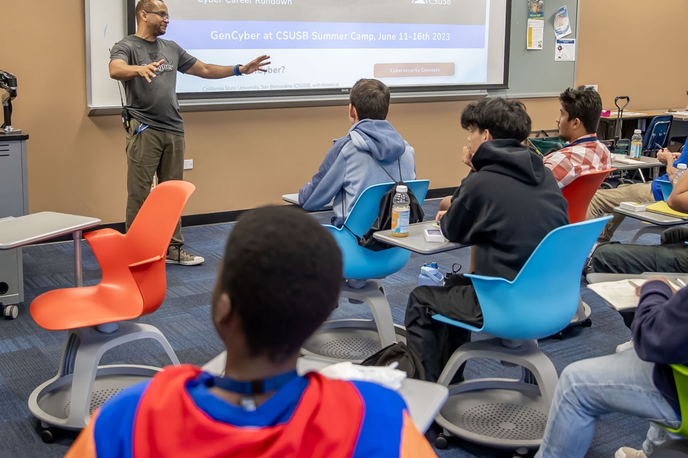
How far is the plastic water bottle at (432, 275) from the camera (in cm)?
402.3
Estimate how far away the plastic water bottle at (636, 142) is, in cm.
527.3
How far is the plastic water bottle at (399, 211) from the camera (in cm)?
283.4
